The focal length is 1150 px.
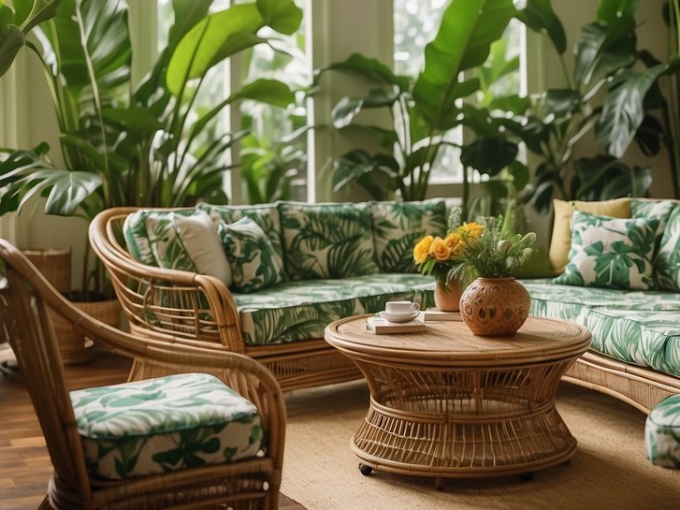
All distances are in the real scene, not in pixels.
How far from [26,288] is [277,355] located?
1.87 meters

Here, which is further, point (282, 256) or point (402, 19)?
point (402, 19)

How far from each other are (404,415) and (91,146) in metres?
2.49

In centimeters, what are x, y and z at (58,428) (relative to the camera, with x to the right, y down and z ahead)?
(-75, 46, 309)

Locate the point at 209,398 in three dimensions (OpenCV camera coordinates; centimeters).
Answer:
(-37, 41, 330)

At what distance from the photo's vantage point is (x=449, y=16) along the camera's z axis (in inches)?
240

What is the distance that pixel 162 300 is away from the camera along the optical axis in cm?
493

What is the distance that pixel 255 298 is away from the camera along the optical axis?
502 centimetres

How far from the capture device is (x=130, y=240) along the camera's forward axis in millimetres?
5091

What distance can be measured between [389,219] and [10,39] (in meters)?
2.58

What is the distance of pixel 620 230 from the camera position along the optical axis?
5195 mm

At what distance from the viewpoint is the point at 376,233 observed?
18.7 ft

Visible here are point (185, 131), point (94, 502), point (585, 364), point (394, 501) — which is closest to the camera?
point (94, 502)

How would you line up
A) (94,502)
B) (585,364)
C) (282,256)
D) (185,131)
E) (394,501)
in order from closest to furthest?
(94,502)
(394,501)
(585,364)
(282,256)
(185,131)

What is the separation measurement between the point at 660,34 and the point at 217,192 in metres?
3.04

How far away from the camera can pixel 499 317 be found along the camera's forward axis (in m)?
4.04

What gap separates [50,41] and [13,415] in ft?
6.47

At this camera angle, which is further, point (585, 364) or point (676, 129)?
point (676, 129)

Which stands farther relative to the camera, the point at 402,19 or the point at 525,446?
the point at 402,19

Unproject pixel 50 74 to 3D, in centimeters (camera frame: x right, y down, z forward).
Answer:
(-147, -92, 591)

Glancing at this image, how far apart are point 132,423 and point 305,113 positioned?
4166 millimetres

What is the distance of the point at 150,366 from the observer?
4.58m

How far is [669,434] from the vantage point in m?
3.19
